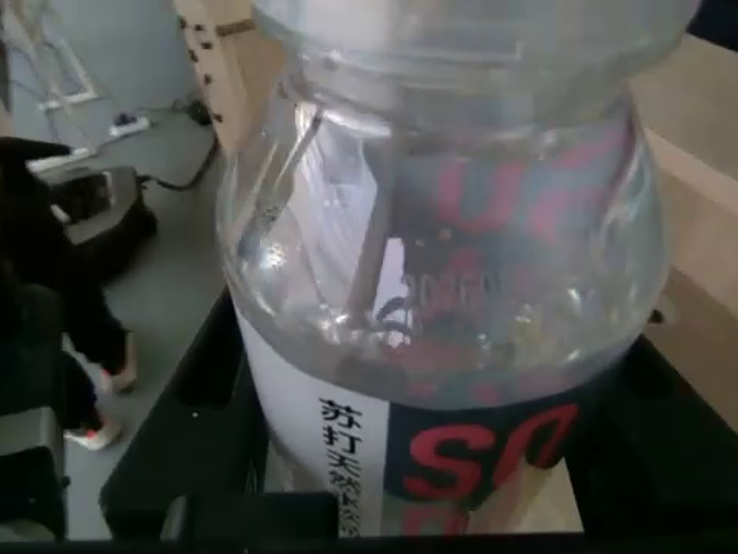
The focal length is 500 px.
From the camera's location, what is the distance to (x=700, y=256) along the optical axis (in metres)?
0.65

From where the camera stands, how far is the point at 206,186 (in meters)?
1.88

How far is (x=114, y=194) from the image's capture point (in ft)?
5.69

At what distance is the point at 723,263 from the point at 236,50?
0.76m

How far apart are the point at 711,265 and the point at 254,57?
729 millimetres

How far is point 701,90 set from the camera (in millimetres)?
520

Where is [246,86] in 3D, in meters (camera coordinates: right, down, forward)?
(-0.206, -0.319, 0.836)

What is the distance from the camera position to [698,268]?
0.66 metres

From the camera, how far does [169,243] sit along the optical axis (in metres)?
1.75

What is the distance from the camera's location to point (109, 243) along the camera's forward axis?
5.439 feet

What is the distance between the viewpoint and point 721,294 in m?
0.63

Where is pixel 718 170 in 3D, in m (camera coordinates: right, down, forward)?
(0.290, -0.089, 0.421)

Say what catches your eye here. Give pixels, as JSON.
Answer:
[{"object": "bottle", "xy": [458, 293]}]
